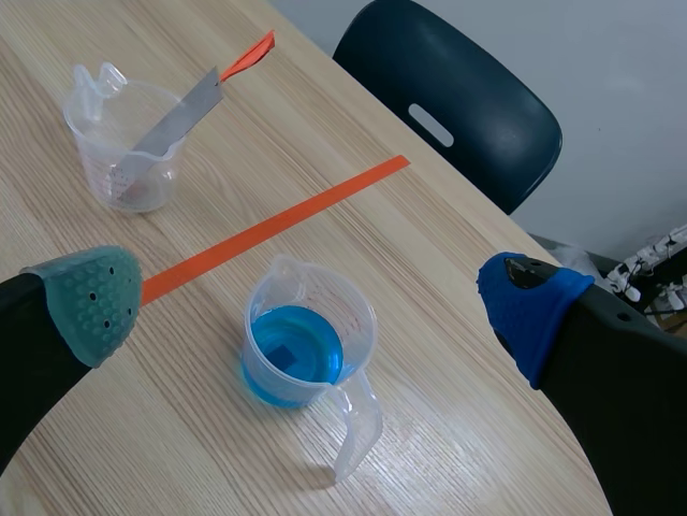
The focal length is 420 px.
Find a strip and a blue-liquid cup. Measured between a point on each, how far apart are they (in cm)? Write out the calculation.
Strip: pixel (158, 285), depth ≈ 35.6 cm
Blue-liquid cup: pixel (306, 292), depth ≈ 32.8 cm
Offset across the image ≈ 13.0 cm
Depth offset = 35.6 - 32.8 = 2.8 cm
Distance = √(offset across the image² + depth offset²) = √(13.0² + 2.8²) = 13.3 cm
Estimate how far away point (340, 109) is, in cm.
59.5
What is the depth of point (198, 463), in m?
0.294
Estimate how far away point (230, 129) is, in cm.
49.4
